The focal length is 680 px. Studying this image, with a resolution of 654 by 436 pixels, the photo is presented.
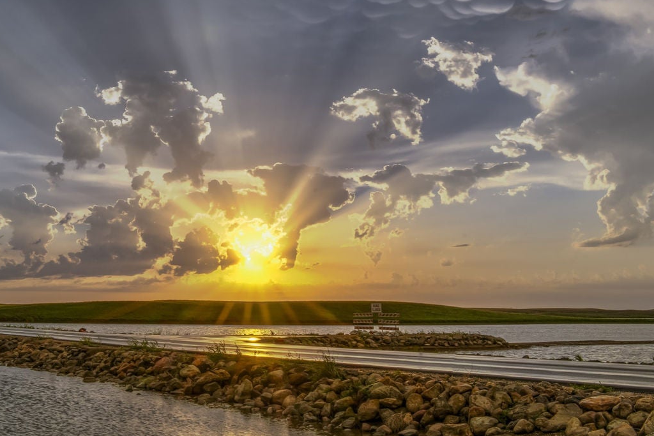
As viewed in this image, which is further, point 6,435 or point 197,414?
point 197,414

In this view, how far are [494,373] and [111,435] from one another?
49.9 feet

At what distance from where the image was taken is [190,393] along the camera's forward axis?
28253 millimetres

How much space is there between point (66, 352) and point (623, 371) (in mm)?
30935

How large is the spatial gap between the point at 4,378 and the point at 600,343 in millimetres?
54089

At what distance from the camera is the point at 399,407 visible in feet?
69.8

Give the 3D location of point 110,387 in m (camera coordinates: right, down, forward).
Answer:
(-9.92, 7.79, 30.35)

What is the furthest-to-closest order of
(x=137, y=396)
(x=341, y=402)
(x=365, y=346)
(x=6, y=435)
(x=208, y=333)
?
(x=208, y=333)
(x=365, y=346)
(x=137, y=396)
(x=341, y=402)
(x=6, y=435)

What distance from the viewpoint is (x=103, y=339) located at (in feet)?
168

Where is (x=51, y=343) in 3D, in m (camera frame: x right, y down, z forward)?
(-19.91, 9.16, 47.22)

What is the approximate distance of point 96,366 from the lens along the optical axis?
36539mm

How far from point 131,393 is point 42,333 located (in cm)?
3980

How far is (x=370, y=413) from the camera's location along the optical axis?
68.6ft

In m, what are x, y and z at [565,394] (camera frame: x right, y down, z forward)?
(6.47, 4.89, 20.17)

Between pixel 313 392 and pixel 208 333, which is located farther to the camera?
pixel 208 333

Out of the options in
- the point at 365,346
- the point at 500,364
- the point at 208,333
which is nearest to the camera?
the point at 500,364

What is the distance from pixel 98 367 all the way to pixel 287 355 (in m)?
10.5

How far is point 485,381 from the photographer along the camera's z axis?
23.8 m

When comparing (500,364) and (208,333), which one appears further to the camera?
(208,333)

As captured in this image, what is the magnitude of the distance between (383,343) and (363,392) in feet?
107

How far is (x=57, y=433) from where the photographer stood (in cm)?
1883

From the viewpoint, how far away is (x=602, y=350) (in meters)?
55.2

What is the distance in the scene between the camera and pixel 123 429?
19.8m
